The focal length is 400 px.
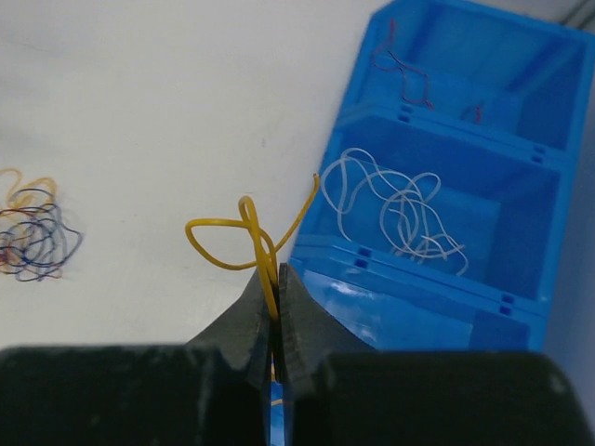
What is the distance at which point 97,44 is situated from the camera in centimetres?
53.3

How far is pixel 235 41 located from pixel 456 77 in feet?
0.99

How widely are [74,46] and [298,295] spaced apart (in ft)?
1.91

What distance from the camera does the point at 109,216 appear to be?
482 mm

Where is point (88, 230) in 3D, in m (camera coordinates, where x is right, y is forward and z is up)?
(-0.258, 0.478, -0.009)

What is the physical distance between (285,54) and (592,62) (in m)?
0.35

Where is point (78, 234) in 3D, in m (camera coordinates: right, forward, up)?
(-0.270, 0.476, -0.014)

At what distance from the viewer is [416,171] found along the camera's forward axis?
0.49 meters

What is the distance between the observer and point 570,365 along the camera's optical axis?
0.37 m

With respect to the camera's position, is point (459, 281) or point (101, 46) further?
point (101, 46)

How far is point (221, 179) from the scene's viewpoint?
1.636 feet

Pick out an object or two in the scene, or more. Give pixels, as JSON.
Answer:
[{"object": "blue bin", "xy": [442, 317]}]

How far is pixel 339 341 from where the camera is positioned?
7.9 cm

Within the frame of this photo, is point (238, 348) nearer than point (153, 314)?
Yes

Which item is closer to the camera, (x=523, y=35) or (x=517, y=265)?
(x=517, y=265)

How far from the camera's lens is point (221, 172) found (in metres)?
0.50

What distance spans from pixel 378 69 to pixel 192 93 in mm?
249

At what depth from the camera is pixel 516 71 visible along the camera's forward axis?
504 mm
